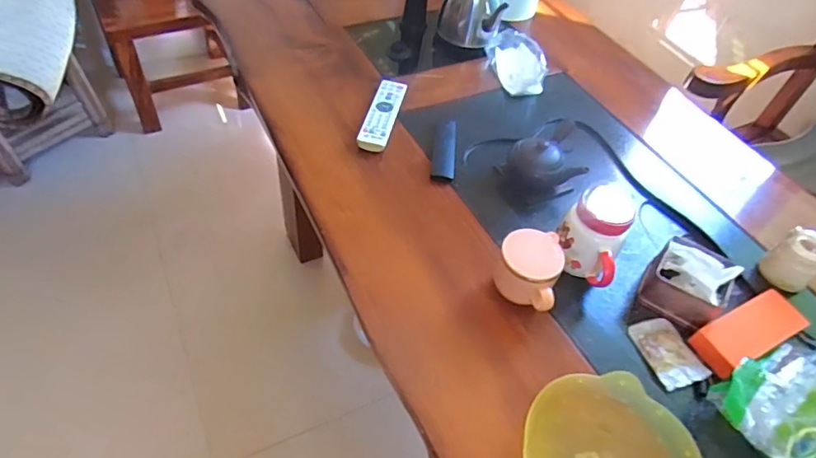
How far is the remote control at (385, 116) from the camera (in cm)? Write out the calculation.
Edge pixels: (393, 80), (367, 151)
Real size parallel to the image plane: about 13.5 cm
Apparent size = sqrt((393 - 367)^2 + (151 - 80)^2) = 76 px
Focal length: about 530 px
Depth = focal length * real size / apparent size = 530 * 13.5 / 76 = 94.1 cm
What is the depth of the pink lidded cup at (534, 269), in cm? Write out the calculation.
Edge pixels: (539, 230), (519, 304)
Real size parallel to the image plane: about 10.3 cm
Apparent size = sqrt((539 - 519)^2 + (304 - 230)^2) = 77 px
Depth = focal length * real size / apparent size = 530 * 10.3 / 77 = 70.9 cm
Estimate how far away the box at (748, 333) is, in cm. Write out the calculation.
Edge pixels: (703, 361), (792, 304)
Real size parallel to the image plane: about 14.3 cm
Apparent size = sqrt((792 - 703)^2 + (361 - 304)^2) = 106 px
Depth = focal length * real size / apparent size = 530 * 14.3 / 106 = 71.5 cm
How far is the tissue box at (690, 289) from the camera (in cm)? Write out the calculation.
Edge pixels: (648, 265), (727, 305)
Real size parallel to the image plane: about 12.4 cm
Apparent size = sqrt((727 - 648)^2 + (305 - 265)^2) = 89 px
Depth = focal length * real size / apparent size = 530 * 12.4 / 89 = 73.8 cm
